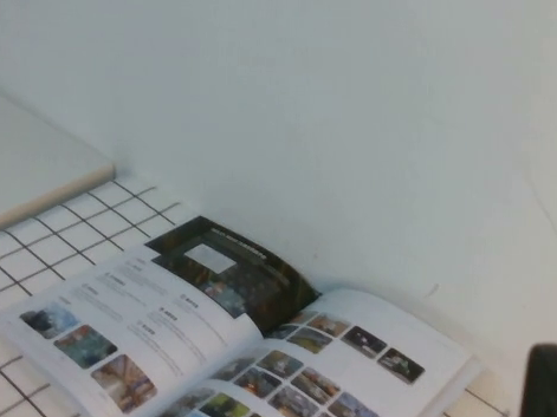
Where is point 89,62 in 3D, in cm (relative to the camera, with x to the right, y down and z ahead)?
(-22.5, -17.5, 86.2)

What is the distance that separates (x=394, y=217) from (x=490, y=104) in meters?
0.166

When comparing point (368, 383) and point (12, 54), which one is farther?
point (12, 54)

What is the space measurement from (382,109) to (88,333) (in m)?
0.355

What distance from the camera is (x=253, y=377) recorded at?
647 mm

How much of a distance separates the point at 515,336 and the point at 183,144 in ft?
1.361

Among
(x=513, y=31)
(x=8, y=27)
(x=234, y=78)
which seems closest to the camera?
(x=513, y=31)

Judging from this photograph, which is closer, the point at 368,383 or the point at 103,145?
the point at 368,383

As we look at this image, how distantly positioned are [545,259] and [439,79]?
0.175m

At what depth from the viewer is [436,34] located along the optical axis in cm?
54.4

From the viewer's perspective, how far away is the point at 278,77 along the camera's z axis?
0.677 m

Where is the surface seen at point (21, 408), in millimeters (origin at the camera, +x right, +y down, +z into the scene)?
(-227, 177, 646)

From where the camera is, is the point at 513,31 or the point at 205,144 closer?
the point at 513,31

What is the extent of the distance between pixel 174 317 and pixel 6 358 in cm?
16.0

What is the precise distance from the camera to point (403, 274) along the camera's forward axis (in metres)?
0.713

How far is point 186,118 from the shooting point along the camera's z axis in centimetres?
80.0

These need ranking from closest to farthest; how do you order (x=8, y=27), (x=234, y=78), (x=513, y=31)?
(x=513, y=31) → (x=234, y=78) → (x=8, y=27)

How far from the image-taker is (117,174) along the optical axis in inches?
36.75

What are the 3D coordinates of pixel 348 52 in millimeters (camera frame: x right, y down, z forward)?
(59, -133, 608)

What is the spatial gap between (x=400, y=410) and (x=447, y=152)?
0.230 m

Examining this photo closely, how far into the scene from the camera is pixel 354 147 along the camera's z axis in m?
0.662

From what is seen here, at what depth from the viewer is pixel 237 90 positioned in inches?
28.45

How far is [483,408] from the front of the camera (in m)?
0.701
